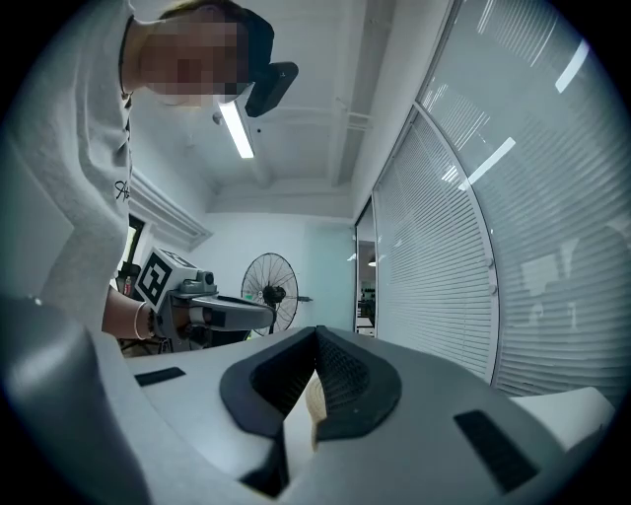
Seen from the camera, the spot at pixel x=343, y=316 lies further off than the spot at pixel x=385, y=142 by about 0.90 m.
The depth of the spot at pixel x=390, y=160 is 1.22 m.
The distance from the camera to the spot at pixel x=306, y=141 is 2.13 m.
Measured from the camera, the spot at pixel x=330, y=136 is 1.97 m away.
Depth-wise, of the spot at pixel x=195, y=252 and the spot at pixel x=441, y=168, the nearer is the spot at pixel x=441, y=168.
